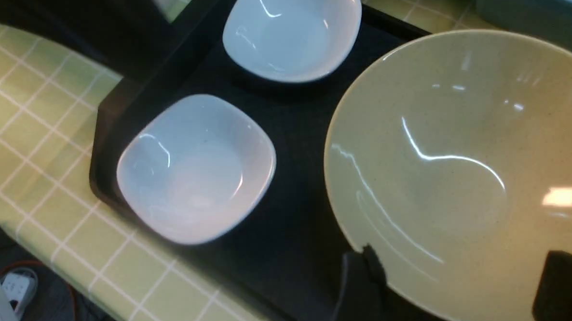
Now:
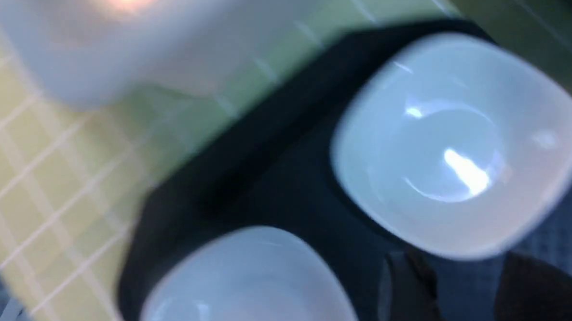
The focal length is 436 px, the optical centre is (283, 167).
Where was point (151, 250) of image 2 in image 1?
[110, 143]
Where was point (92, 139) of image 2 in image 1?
[52, 99]
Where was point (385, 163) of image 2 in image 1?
[257, 51]
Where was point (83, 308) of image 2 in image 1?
[62, 209]
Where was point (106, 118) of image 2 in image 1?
[61, 83]
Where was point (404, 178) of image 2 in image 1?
[271, 56]
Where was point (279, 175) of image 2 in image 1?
[192, 79]
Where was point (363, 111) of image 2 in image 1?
[235, 26]
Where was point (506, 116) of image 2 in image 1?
[318, 8]
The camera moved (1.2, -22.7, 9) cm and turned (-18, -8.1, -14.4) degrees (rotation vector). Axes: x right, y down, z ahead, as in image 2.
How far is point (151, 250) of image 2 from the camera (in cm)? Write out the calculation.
Match in image 1: (110, 143)
Lens distortion: small
With the camera's turn undone = (110, 143) rotated by (18, 8.1, 14.4) degrees = (196, -34)
Shift in y = -34 − 250 = -284 px
Pixels from centre = -34 − 167 = -201 px
Depth = (focal length × move down − pixels from centre × move ahead) / shift = (436 × (-22.7) − (-201) × 9) / (-284) = (-9897.2 − (-1809)) / (-284) = -8088.2 / (-284) = 28.5 cm
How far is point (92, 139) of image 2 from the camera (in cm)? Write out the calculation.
Match in image 1: (52, 99)
Lens distortion: small
With the camera's turn undone = (52, 99) rotated by (18, 8.1, 14.4) degrees = (145, -97)
Shift in y = -97 − 139 = -236 px
Pixels from centre = -97 − 167 = -264 px
Depth = (focal length × move down − pixels from centre × move ahead) / shift = (436 × (-22.7) − (-264) × 9) / (-236) = (-9897.2 − (-2376)) / (-236) = -7521.2 / (-236) = 31.9 cm
